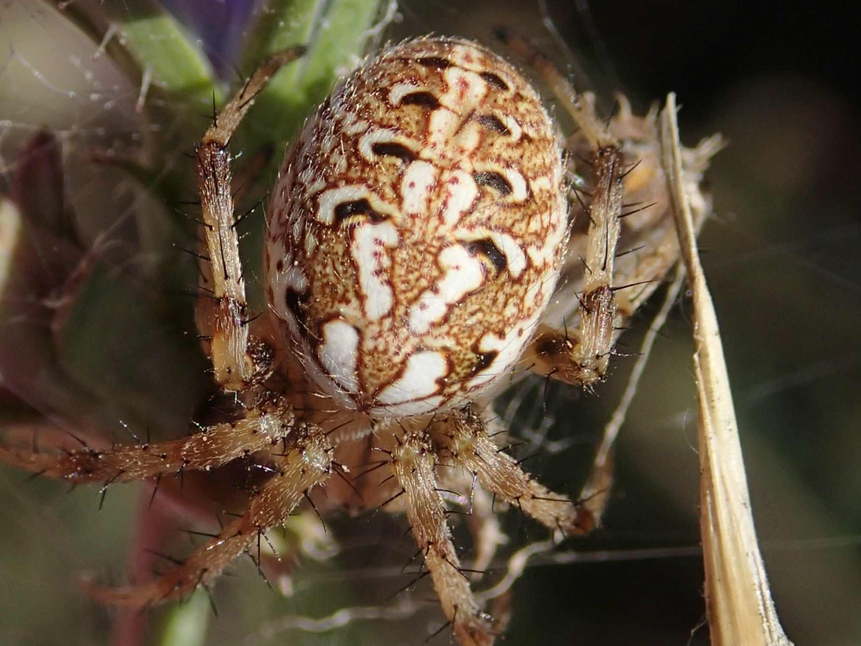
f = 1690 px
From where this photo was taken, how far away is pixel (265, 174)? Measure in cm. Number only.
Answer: 3.0
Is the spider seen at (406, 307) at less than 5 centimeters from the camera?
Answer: yes
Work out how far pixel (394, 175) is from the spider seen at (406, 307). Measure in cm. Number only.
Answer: 0.2
